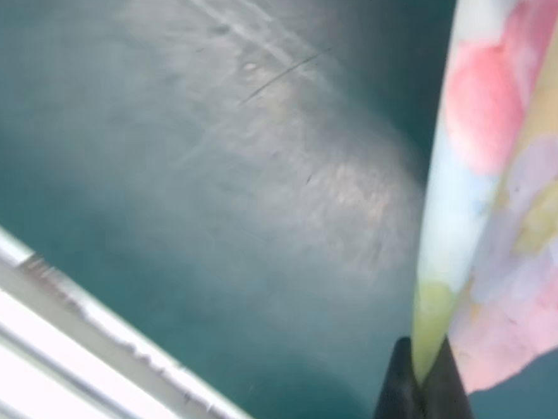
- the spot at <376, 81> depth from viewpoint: 5 inches.
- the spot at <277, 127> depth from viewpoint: 5 inches.
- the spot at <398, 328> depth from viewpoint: 7 inches.
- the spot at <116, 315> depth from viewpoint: 7 inches.
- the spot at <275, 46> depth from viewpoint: 5 inches.
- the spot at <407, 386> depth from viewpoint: 3 inches.
